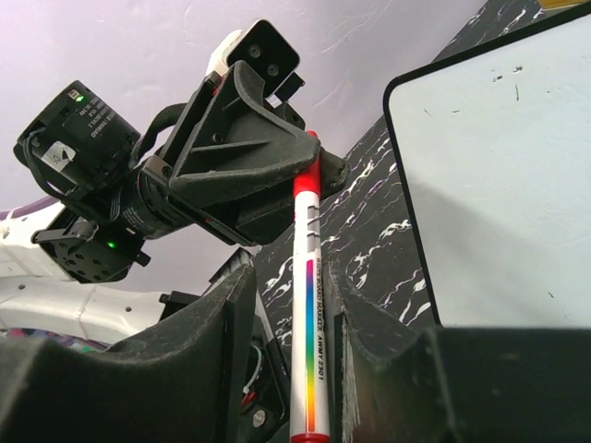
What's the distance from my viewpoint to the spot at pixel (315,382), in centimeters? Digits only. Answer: 11.1
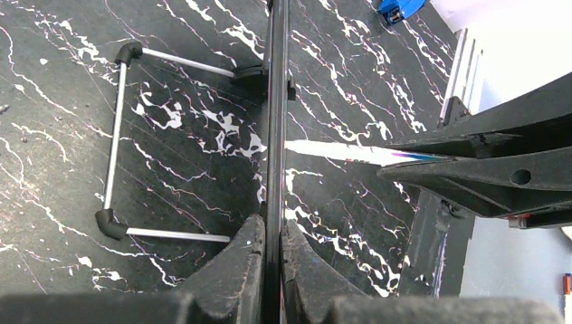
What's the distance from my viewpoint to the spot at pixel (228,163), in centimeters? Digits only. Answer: 35.3
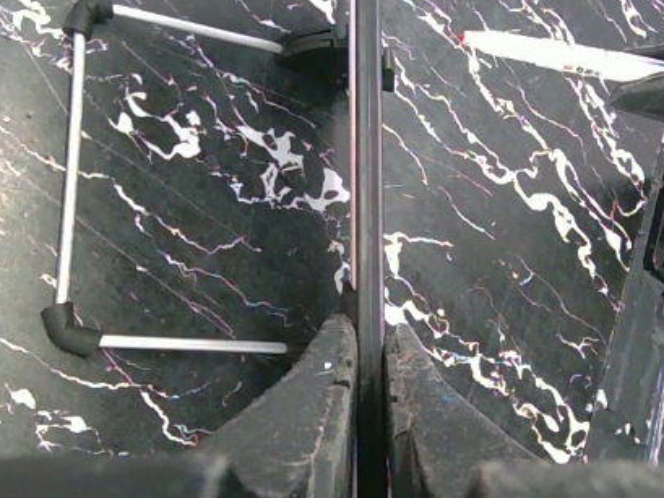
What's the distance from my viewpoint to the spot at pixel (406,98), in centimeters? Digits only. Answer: 42.6
